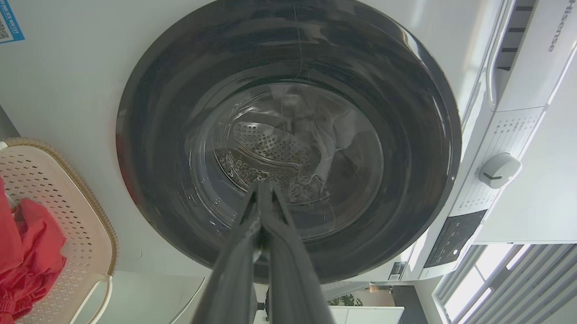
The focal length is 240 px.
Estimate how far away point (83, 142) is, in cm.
37.7
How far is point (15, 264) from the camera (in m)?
0.330
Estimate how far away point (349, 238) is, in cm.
43.3
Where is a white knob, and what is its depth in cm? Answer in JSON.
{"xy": [500, 168], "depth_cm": 36.5}
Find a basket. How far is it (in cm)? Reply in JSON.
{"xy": [41, 178], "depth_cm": 35.5}
